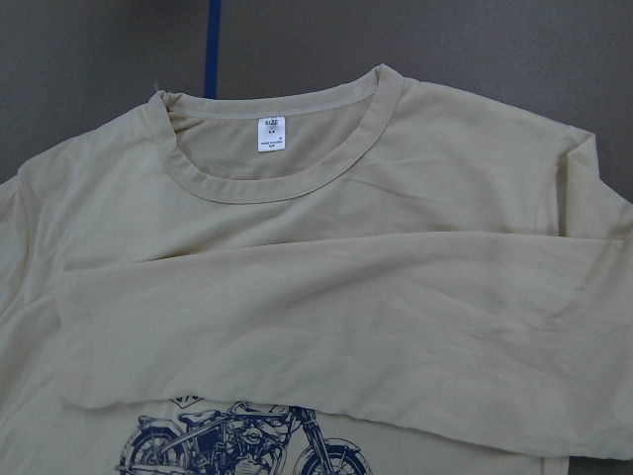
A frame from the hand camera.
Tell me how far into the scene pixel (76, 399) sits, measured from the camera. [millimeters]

325 mm

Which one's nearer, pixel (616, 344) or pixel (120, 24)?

pixel (616, 344)

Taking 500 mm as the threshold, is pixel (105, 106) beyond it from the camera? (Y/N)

N

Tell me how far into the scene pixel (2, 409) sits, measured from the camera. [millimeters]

342 mm

